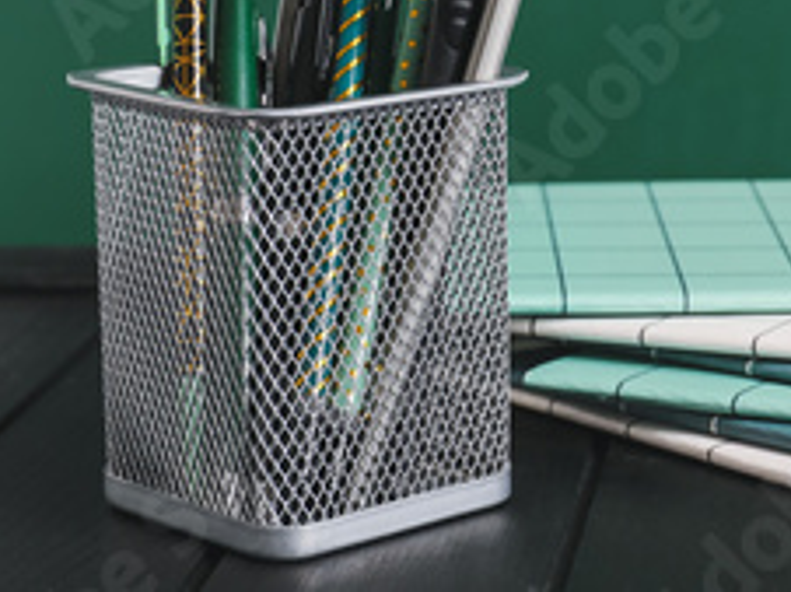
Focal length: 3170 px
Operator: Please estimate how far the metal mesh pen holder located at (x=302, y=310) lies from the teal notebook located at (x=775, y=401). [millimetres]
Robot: Around 122 millimetres
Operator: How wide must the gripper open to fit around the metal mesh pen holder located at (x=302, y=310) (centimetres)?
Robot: Around 8.7 centimetres
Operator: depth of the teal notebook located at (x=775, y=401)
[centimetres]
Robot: Around 73.0 centimetres
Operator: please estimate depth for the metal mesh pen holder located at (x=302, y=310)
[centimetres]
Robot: Around 66.6 centimetres
